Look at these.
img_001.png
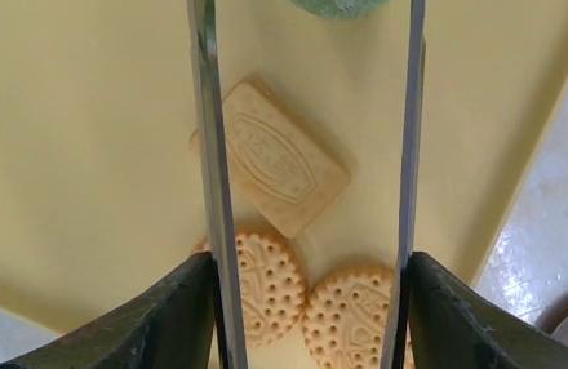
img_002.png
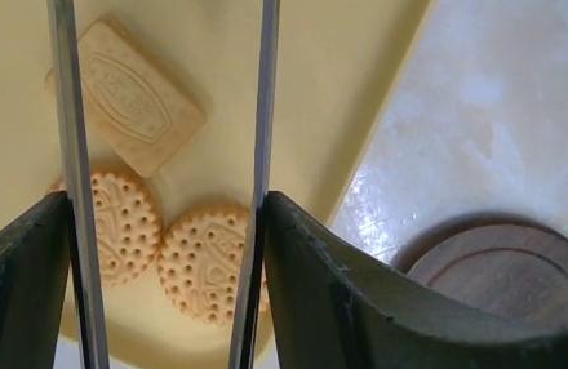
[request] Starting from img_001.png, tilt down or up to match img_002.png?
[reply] Down.
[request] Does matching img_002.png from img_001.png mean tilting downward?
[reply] Yes.
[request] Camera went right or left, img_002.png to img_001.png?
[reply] Left.
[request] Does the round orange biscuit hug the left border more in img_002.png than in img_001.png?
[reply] Yes.
